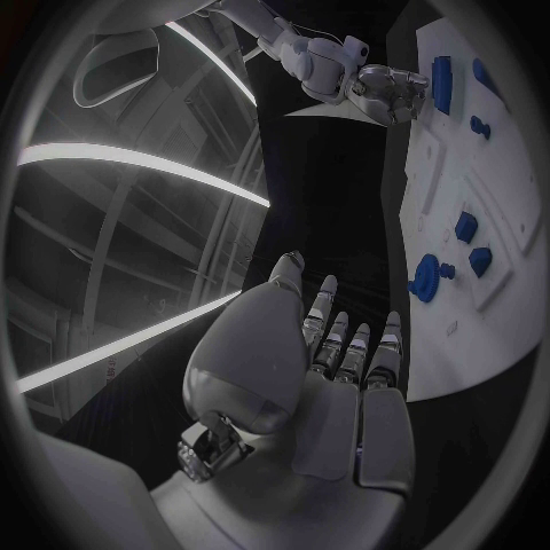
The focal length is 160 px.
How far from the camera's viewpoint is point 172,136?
4.682ft

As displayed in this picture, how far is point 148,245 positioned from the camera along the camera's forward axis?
150.3cm

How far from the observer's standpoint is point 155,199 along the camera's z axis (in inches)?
56.72

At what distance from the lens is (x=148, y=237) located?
57.79 inches

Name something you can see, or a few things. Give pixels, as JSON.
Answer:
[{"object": "knob", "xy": [425, 279]}, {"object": "block", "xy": [440, 84]}]

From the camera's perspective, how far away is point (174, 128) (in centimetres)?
141.3

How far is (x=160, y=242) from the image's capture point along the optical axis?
1.63m
